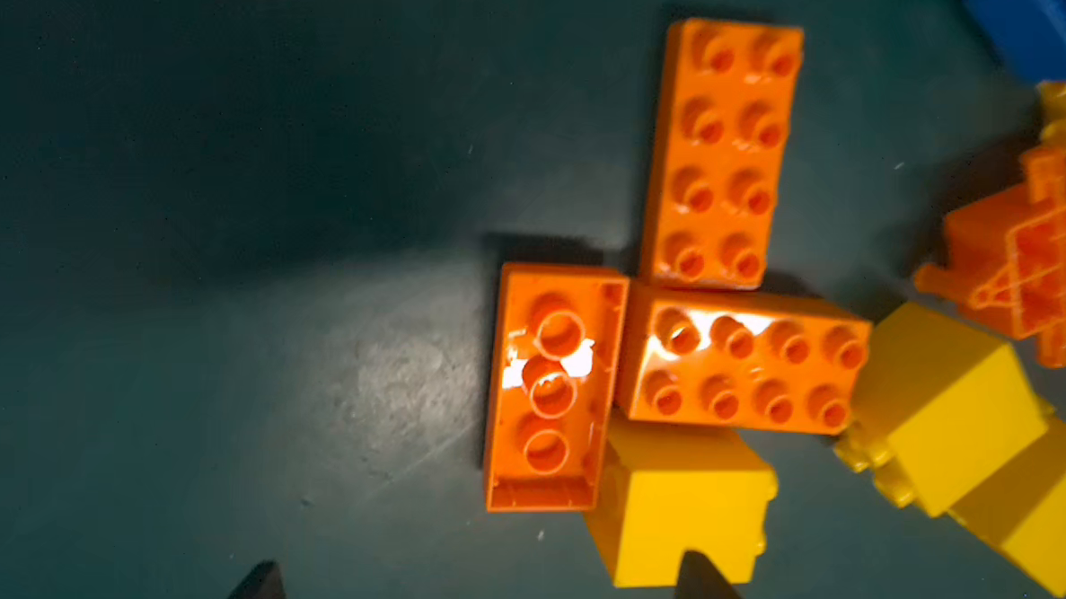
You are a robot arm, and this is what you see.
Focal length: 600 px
Q1. To bring the small yellow square plastic brick at (688, 488) over to the orange brick at (730, 76), does the robot need to move it down or up in the image?
A1. Up

Q2. Looking at the gripper camera image, is the orange brick at (730, 76) narrower than 0.95 inches?
A2. Nope

